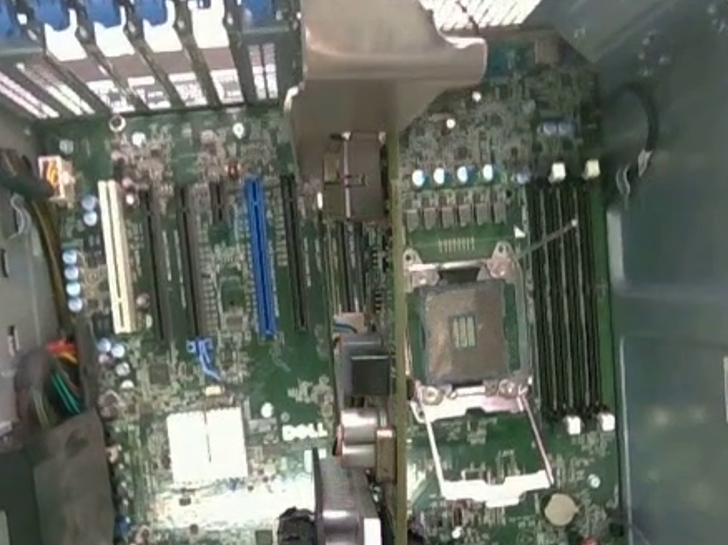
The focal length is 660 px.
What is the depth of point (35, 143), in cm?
37.3
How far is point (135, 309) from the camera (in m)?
0.382
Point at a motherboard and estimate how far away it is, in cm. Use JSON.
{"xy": [203, 447], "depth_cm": 38.6}
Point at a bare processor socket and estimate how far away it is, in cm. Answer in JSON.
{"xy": [472, 331], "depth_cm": 39.0}
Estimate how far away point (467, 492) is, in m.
0.348
